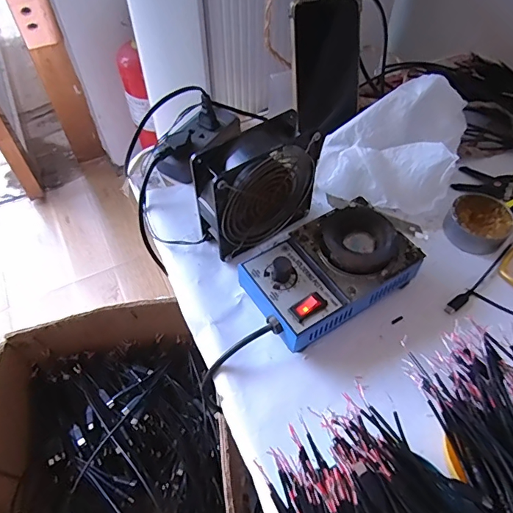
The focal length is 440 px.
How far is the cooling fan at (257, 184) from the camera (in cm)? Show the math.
Edge pixels: (196, 202), (324, 137)
True size ≈ 14.2 cm
Size in pixels = √((324 − 196)² + (202 − 137)²) = 144 px
Distance from the camera = focal length × true size / size in pixels = 440 × 14.2 / 144 = 43.4 cm
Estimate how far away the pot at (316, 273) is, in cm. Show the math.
Edge pixels: (262, 313), (397, 230)
True size ≈ 15.1 cm
Size in pixels = √((397 − 262)² + (313 − 230)²) = 158 px
Distance from the camera = focal length × true size / size in pixels = 440 × 15.1 / 158 = 42.1 cm
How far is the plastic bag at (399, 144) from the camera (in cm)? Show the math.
Edge pixels: (323, 145), (459, 144)
True size ≈ 15.2 cm
Size in pixels = √((459 − 323)² + (145 − 144)²) = 136 px
Distance from the camera = focal length × true size / size in pixels = 440 × 15.2 / 136 = 49.2 cm
